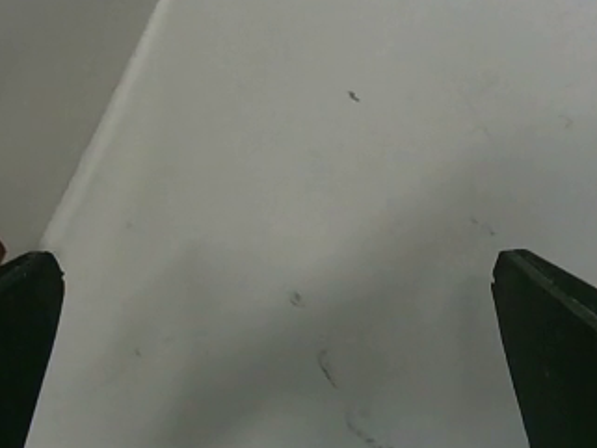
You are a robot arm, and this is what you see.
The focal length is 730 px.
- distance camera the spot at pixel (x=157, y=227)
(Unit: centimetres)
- 22.1 centimetres
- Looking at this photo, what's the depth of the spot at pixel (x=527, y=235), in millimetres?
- 176 millimetres
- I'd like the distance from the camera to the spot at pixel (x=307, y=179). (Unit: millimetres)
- 197 millimetres
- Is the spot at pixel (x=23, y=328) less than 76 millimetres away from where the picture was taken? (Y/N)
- N
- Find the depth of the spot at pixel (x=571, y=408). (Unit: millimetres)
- 110 millimetres
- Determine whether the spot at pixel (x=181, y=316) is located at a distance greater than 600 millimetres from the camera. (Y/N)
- N
